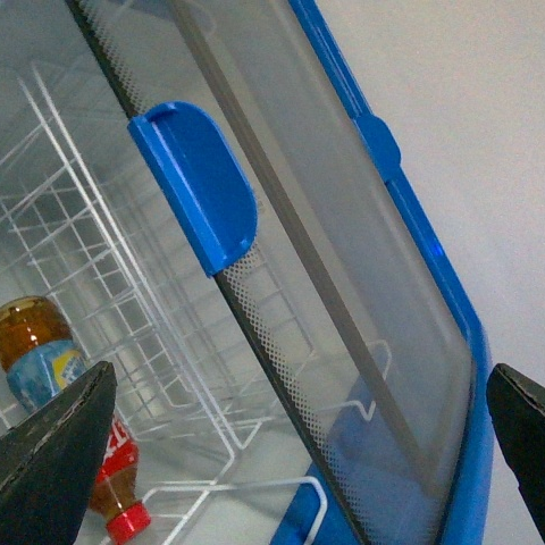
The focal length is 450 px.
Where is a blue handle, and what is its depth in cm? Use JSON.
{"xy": [198, 187], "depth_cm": 20.3}
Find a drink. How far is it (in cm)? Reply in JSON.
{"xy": [38, 370], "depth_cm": 36.5}
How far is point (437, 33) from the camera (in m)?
0.509
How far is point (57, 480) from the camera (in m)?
0.077
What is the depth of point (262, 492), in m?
0.354
